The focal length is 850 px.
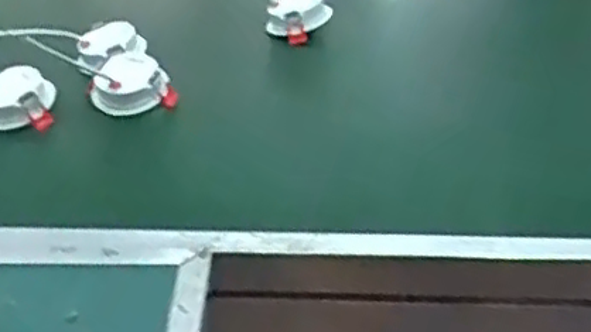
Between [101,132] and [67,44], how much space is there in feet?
0.429

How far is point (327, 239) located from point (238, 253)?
64 mm

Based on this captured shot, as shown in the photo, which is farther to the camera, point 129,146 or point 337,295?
point 129,146

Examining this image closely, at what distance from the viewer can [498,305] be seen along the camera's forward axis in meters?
0.623

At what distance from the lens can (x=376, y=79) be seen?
3.096 feet

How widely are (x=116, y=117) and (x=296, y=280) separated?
0.272 m

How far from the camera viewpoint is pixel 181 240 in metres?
0.605

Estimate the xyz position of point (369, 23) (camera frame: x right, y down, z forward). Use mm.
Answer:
(80, -155, 920)

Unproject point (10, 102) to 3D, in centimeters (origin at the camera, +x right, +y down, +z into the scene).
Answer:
(-26.1, -5.8, 76.0)

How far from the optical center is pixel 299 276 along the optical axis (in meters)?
0.614

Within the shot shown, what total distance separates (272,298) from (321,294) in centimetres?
3.6

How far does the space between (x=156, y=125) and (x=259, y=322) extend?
0.255 meters

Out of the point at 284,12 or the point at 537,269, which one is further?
the point at 284,12

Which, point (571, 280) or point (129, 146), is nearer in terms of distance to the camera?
point (571, 280)

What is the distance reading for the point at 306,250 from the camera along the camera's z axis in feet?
1.996

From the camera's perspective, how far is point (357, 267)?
2.004ft

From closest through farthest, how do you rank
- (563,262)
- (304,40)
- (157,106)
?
(563,262)
(157,106)
(304,40)

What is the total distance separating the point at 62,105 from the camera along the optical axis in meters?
0.783

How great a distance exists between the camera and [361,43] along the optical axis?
92.2cm

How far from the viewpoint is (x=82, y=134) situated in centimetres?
79.0

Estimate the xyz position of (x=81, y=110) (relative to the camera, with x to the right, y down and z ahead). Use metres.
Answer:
(-0.202, -0.052, 0.786)

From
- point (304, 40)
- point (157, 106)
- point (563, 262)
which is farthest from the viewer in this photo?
point (304, 40)

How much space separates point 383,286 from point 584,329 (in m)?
0.149
